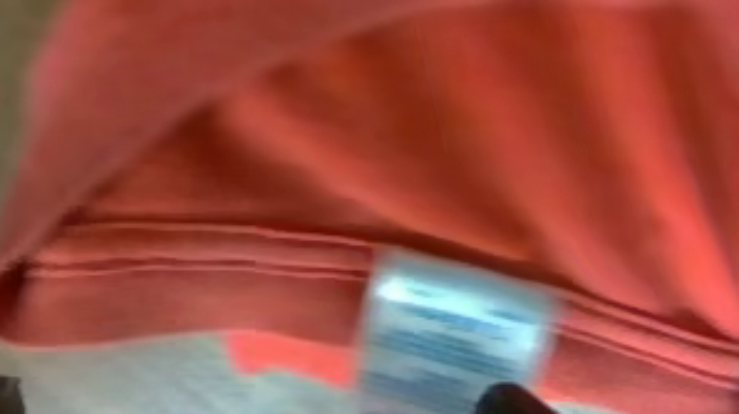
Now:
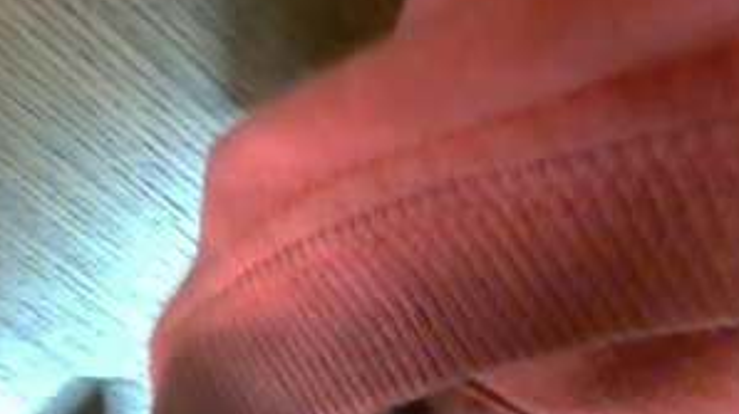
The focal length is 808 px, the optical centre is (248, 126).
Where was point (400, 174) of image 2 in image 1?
[87, 71]
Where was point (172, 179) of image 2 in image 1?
hidden
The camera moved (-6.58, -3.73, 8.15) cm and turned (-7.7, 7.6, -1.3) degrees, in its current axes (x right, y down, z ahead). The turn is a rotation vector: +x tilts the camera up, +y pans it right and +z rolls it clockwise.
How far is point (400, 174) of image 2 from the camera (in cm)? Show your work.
Same point in image 1: (87, 71)
Lens distortion: small
Corrected for the turn = (87, 71) rotated by (7.7, -7.6, 1.3) degrees = (-30, -49)
Disparity in x = -30 - 400 = -430 px
Pixels from centre = -30 - 248 = -278 px
Depth = (focal length × move right - pixels from centre × move ahead) / disparity = (808 × (-6.58) - (-278) × 8.15) / (-430) = (-5316.64 - (-2265.7)) / (-430) = -3050.94 / (-430) = 7.1 cm
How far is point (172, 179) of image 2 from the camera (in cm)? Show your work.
Same point in image 1: hidden, so can't triangulate
Depth ≈ 13.8 cm
